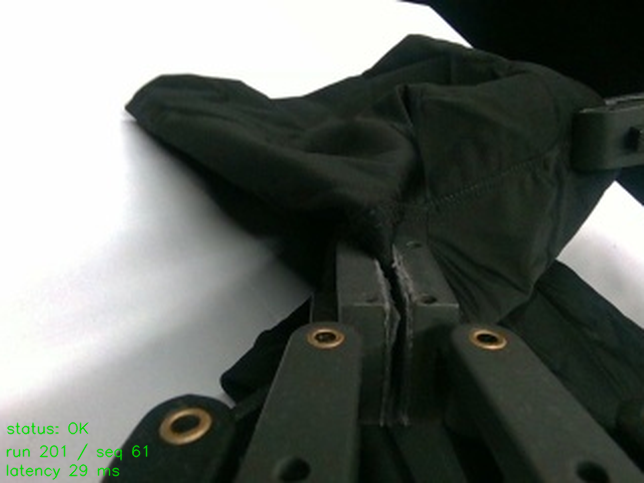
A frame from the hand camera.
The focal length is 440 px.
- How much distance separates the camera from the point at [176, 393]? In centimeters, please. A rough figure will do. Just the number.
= 12
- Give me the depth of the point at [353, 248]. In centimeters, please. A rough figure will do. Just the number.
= 11
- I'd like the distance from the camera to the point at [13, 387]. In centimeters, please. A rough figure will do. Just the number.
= 10
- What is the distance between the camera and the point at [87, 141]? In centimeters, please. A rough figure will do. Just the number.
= 16
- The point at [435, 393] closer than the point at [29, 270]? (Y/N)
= Y
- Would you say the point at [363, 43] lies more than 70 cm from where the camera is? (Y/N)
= N
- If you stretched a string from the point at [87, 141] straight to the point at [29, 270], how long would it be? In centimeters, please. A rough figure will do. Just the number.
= 5
